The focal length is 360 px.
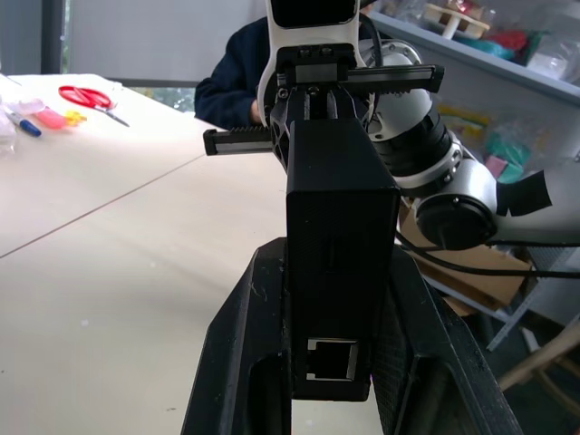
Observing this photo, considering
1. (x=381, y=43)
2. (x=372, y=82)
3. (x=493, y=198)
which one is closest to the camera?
(x=372, y=82)

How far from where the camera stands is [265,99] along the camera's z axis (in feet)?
0.607

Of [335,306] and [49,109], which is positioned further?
[49,109]

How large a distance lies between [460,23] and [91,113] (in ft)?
4.399

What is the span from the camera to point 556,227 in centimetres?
27.7

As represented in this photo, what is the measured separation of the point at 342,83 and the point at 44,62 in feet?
3.408

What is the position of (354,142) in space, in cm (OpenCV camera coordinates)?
(1.5, -1.8, 8.3)

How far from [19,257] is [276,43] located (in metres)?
0.286

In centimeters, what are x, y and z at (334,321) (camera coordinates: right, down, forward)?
(0.9, 2.2, 7.5)

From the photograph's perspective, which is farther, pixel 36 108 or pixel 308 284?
pixel 36 108

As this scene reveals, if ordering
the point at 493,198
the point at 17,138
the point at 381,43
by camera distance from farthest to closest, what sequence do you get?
the point at 17,138 → the point at 493,198 → the point at 381,43

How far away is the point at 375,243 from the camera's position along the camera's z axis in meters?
0.068

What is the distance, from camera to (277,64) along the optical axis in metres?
0.167

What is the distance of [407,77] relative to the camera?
0.548 ft

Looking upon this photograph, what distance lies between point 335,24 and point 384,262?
14.3 centimetres

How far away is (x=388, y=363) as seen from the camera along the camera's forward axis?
2.70 inches

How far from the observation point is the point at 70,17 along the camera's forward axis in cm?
89.1

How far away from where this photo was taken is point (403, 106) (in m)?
0.254

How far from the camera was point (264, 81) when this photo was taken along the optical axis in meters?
0.185

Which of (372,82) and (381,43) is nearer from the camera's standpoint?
(372,82)

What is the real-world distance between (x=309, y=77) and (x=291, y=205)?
0.116m

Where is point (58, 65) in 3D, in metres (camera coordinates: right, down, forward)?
(-0.594, -0.396, 0.903)

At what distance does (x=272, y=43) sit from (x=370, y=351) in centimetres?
15.4
